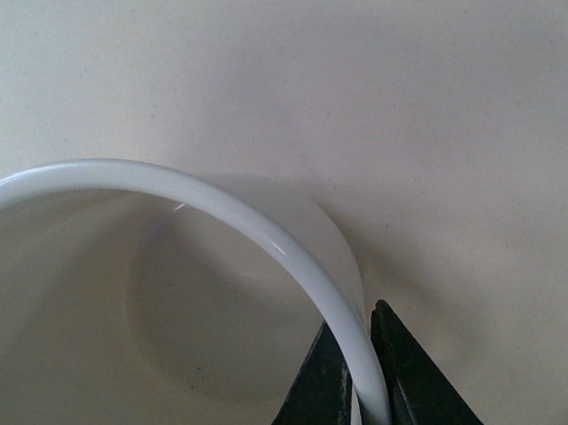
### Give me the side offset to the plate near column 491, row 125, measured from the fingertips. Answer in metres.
Maybe 0.051m to the right.

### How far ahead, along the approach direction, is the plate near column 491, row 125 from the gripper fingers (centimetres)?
Still 8.2cm.

